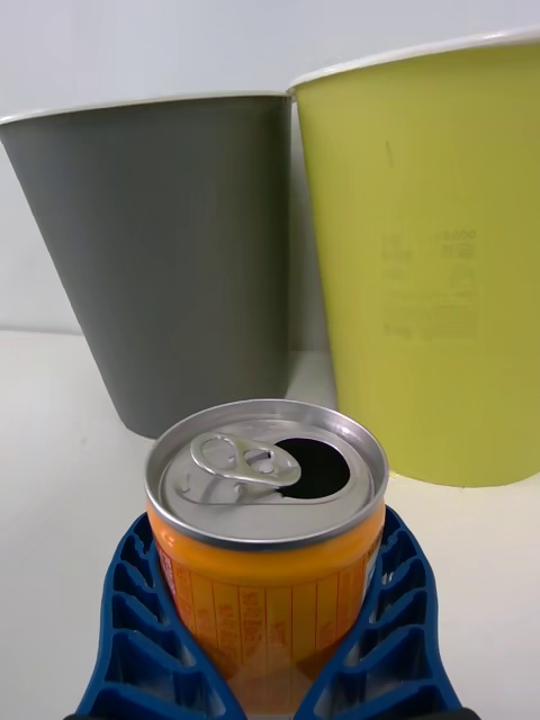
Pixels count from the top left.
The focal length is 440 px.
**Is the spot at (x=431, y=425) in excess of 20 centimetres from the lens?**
Yes.

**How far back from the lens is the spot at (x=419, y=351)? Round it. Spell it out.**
Twenty-three centimetres.

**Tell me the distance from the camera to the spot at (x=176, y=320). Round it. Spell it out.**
Twenty-nine centimetres.

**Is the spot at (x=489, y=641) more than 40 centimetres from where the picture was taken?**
No.

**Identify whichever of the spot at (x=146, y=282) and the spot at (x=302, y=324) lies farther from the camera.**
The spot at (x=302, y=324).

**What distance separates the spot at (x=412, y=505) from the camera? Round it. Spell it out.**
Twenty-seven centimetres.

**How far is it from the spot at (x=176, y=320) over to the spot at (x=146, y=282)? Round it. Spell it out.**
Three centimetres.

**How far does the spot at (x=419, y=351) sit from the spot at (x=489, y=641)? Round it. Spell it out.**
Fourteen centimetres.

